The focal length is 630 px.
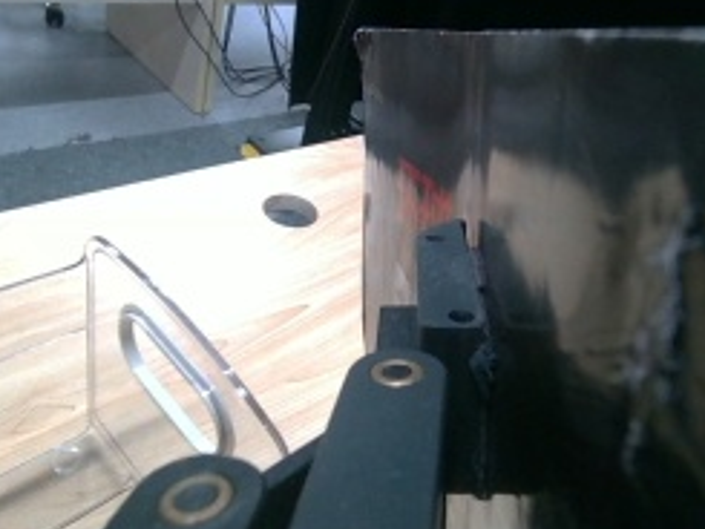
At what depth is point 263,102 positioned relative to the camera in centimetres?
198.0

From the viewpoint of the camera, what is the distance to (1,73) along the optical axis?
1.761 m

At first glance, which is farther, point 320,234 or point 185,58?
point 185,58

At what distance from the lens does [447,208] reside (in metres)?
0.137

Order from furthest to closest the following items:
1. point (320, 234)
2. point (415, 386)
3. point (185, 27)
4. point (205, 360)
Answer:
point (185, 27)
point (320, 234)
point (205, 360)
point (415, 386)

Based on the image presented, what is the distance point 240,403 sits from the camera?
0.745ft

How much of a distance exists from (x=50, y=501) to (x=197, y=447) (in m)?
0.121

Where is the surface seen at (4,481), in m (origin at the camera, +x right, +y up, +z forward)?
(-0.173, -0.109, 0.336)

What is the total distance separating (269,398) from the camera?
41.0 cm

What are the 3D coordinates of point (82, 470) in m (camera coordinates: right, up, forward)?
(-0.141, -0.108, 0.349)

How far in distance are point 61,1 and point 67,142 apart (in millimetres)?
328

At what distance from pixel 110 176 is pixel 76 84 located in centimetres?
45.2

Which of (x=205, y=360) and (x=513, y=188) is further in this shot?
(x=205, y=360)

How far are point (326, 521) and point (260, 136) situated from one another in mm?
1826

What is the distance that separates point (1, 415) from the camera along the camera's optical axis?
14.34 inches

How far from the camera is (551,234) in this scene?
75 millimetres

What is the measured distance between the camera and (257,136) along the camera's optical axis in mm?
1817
